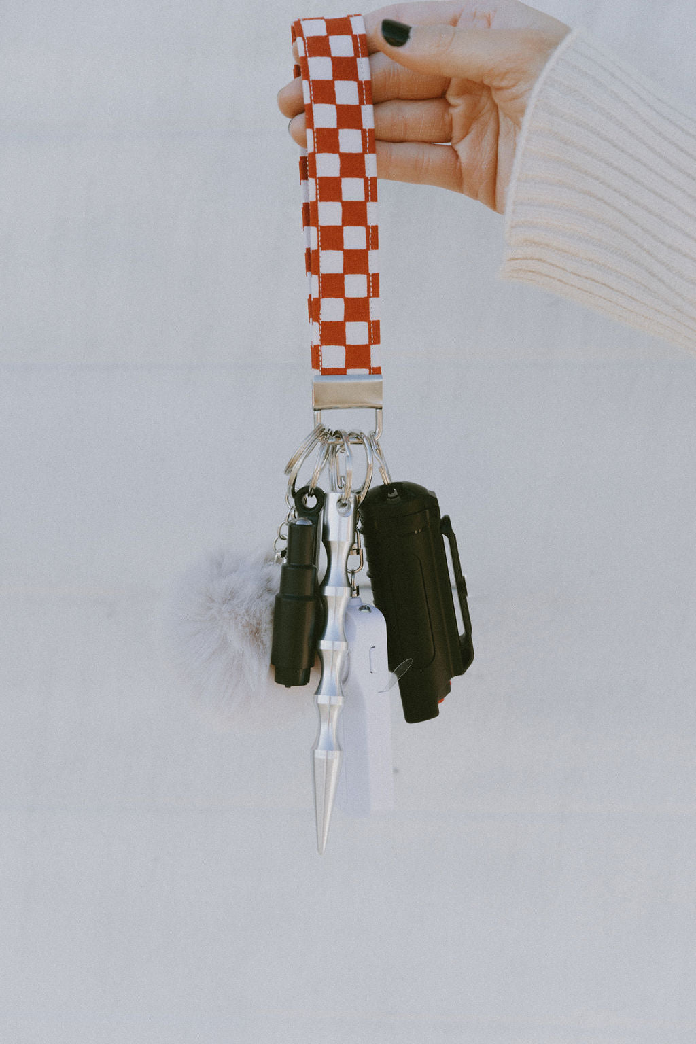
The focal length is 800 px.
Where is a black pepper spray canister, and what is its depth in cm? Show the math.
Position in the image: (416, 591)
Edge pixels: (395, 482), (438, 714)
Size in pixels = sqrt((438 - 395)^2 + (714 - 482)^2) = 236 px
Real size ≈ 9.5 cm
Depth = focal length * real size / size in pixels = 800 * 9.5 / 236 = 32.2 cm
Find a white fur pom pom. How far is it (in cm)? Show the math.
Position in the image: (225, 631)
Edge pixels: (219, 722), (232, 553)
Size in pixels = sqrt((232 - 219)^2 + (722 - 553)^2) = 169 px
Real size ≈ 6.8 cm
Depth = focal length * real size / size in pixels = 800 * 6.8 / 169 = 32.2 cm
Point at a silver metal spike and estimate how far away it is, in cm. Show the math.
Position in the image: (331, 656)
Edge pixels: (321, 853), (340, 496)
Size in pixels = sqrt((340 - 321)^2 + (853 - 496)^2) = 358 px
Real size ≈ 13.9 cm
Depth = focal length * real size / size in pixels = 800 * 13.9 / 358 = 31.1 cm
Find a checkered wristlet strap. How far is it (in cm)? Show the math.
Position in the image: (339, 212)
Edge pixels: (333, 18), (349, 406)
Size in pixels = sqrt((349 - 333)^2 + (406 - 18)^2) = 388 px
Real size ≈ 15.9 cm
Depth = focal length * real size / size in pixels = 800 * 15.9 / 388 = 32.8 cm
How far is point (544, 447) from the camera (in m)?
0.440
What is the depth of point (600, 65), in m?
0.315
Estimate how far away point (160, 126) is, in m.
0.417
